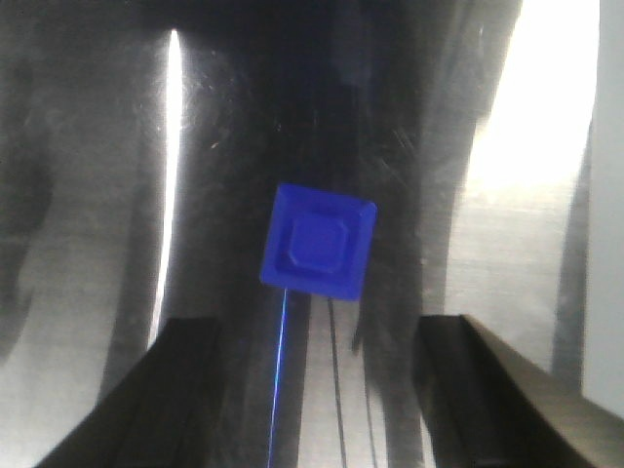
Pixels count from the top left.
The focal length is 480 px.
(1) What's the depth to the spot at pixel (534, 387), in centimetres?
Solution: 8.2 centimeters
(2) Distance from camera: which is greater, the spot at pixel (514, 384) or the spot at pixel (401, 257)?
Solution: the spot at pixel (401, 257)
(3) Camera distance of the spot at pixel (308, 157), in centimetres?
Solution: 28.2 centimeters
(4) What distance is there between the spot at pixel (514, 384) and the spot at pixel (534, 387), in centimetres?
Solution: 0.3 centimeters
(5) For this image, determine the depth of the spot at pixel (238, 207). Report lengths in centimetres.
Solution: 27.9 centimeters
